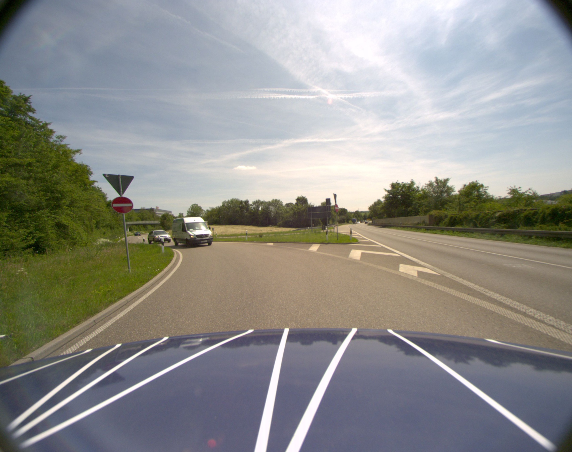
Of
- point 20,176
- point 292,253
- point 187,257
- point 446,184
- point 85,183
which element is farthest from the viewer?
point 446,184

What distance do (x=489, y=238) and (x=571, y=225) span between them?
4.41 metres

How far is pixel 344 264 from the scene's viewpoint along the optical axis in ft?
26.2

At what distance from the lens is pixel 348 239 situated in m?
16.4

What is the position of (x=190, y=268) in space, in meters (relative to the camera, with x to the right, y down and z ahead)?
(-4.08, 1.70, 8.49)

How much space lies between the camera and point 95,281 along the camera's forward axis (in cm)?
648

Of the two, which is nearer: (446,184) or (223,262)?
(223,262)

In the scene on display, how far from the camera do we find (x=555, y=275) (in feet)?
18.3

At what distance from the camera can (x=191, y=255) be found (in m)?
12.7

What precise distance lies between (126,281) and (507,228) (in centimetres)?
2215

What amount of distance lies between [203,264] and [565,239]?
1749 cm

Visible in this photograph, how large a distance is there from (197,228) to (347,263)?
13751 millimetres

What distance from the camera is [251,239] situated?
19190mm

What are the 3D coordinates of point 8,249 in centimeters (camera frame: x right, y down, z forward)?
(-1562, 116, 1127)

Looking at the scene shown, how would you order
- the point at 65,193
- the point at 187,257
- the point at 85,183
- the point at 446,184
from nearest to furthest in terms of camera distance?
the point at 187,257, the point at 65,193, the point at 85,183, the point at 446,184

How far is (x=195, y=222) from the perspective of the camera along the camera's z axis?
17446 millimetres

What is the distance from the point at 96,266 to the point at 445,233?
2653 cm

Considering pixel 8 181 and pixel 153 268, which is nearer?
pixel 153 268

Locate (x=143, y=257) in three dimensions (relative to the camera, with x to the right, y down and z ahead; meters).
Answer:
(-8.34, 1.66, 11.64)

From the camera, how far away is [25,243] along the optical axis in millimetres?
13490

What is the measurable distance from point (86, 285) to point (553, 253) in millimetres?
18301

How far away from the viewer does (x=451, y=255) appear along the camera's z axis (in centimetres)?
909
